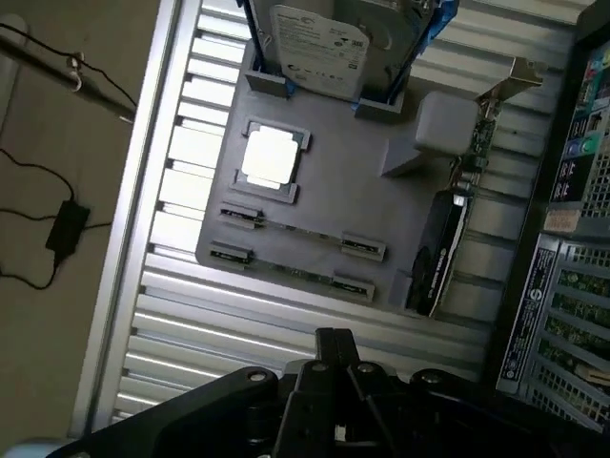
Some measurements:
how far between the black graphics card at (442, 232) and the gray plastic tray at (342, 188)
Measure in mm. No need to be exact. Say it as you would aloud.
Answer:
one hundred one millimetres
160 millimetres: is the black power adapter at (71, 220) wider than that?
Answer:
nope
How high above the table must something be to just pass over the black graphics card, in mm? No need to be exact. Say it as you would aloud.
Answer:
eighty-three millimetres
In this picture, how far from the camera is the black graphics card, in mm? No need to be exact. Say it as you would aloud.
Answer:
two hundred sixty-one millimetres
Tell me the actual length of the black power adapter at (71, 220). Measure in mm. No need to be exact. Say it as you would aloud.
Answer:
two hundred three millimetres
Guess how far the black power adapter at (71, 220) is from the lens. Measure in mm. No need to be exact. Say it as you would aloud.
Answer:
one thousand one hundred sixty-one millimetres
